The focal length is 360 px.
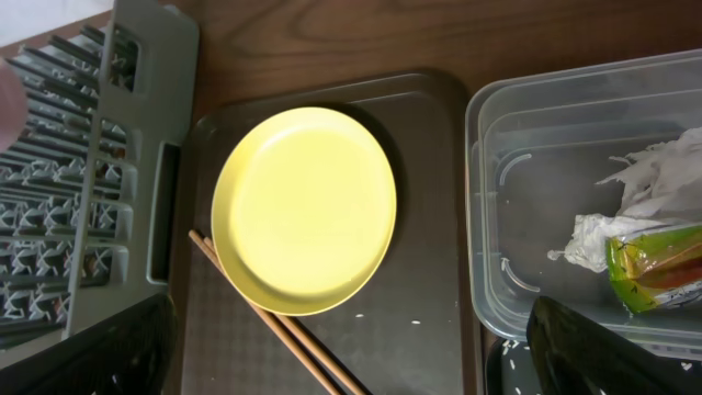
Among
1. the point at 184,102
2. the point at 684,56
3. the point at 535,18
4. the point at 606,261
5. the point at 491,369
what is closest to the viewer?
the point at 684,56

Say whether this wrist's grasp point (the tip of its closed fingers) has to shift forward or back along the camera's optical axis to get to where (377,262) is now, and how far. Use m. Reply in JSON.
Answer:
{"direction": "forward", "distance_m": 0.188}

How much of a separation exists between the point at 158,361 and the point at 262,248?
0.258 metres

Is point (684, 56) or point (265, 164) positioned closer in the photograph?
point (684, 56)

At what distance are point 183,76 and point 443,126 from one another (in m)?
0.304

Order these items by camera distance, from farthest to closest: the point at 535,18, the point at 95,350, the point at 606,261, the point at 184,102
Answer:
the point at 184,102, the point at 535,18, the point at 606,261, the point at 95,350

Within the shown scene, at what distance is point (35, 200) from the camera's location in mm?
471

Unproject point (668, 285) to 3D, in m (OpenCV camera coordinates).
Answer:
(0.180, 0.051, 0.198)

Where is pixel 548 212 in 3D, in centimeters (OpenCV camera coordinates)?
(14.5, 1.2, 25.6)

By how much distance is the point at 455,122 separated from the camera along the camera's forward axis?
0.295 meters

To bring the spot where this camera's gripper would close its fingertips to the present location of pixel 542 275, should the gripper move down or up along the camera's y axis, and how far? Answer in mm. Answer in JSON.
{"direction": "down", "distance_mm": 22}

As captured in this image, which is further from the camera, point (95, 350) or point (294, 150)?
point (294, 150)

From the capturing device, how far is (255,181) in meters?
0.358

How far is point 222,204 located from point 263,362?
155 millimetres

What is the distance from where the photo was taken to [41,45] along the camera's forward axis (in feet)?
1.871

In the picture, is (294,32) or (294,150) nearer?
(294,150)

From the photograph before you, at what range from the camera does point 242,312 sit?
341mm

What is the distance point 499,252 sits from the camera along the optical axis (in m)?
0.262

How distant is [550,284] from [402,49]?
23.2cm

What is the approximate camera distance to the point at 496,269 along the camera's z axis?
0.255 metres

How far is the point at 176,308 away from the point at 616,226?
0.390 metres

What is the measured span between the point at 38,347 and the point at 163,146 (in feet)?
0.702

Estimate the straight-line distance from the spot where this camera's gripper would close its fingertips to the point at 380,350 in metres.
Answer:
0.214

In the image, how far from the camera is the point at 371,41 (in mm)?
342

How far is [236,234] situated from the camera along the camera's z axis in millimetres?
353

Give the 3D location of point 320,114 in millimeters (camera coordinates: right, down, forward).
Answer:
(-25, -75, 328)

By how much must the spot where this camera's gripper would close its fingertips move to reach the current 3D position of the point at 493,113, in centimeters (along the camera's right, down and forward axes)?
(8.0, -8.0, 9.9)
